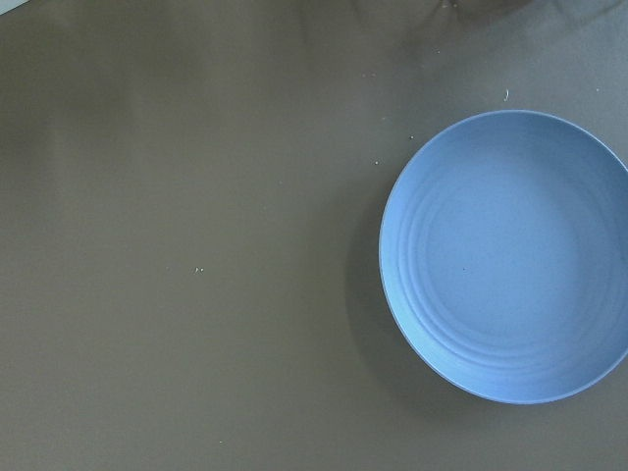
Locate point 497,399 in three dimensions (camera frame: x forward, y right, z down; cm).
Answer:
(34.3, 13.7, 12.2)

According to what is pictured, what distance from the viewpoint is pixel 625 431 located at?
37.8 cm

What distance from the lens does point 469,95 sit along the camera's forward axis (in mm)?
388

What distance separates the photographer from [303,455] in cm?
35.1

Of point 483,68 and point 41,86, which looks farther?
point 483,68

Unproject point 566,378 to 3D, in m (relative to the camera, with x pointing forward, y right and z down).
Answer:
(0.359, 0.199, 0.111)

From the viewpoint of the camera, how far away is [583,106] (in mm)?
398

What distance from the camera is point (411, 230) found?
0.367 metres

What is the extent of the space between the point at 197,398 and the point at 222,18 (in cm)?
30.2

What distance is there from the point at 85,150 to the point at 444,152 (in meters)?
0.280

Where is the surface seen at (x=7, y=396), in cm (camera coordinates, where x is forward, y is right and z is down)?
(33.4, -22.6, 11.7)

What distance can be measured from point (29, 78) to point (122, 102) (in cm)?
7.2

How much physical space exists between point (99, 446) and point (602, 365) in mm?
393

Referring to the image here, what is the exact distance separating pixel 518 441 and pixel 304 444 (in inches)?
6.84

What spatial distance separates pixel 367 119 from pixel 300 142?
0.059 metres

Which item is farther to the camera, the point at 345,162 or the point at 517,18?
the point at 517,18

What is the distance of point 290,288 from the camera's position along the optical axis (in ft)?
1.182

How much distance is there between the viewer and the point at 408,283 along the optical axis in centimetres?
36.2

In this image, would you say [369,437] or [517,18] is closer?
[369,437]

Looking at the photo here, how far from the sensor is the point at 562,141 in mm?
374

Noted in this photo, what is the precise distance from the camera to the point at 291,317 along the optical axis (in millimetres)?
358
